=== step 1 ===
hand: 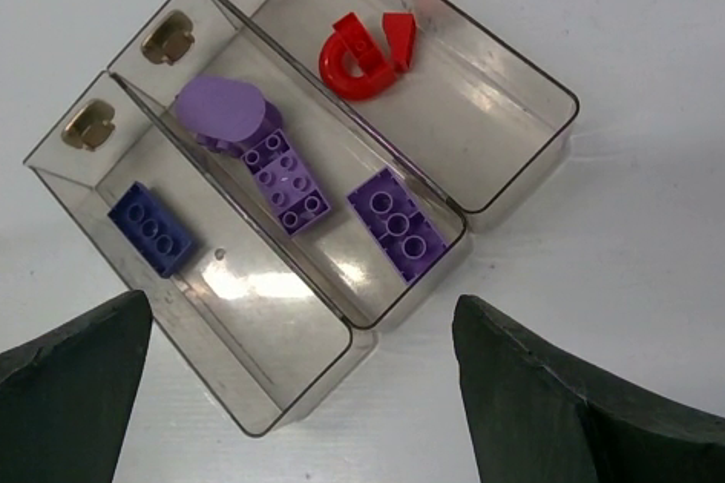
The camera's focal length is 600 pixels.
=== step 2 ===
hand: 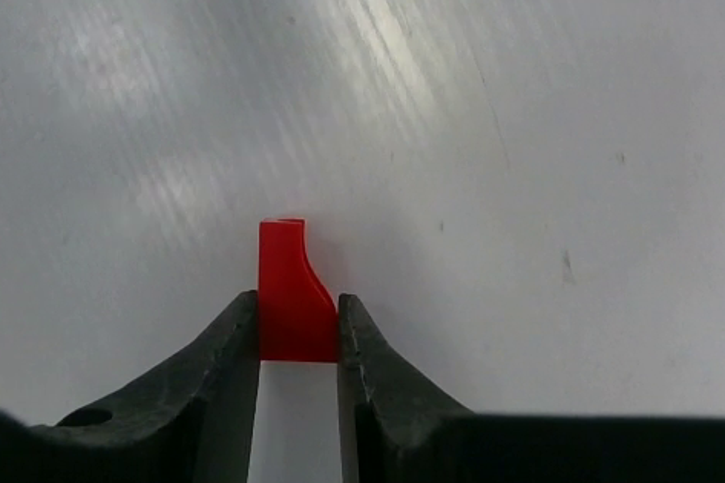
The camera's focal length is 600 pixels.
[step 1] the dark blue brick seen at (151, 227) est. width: 1.3in
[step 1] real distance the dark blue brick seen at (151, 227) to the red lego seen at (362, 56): 6.9in
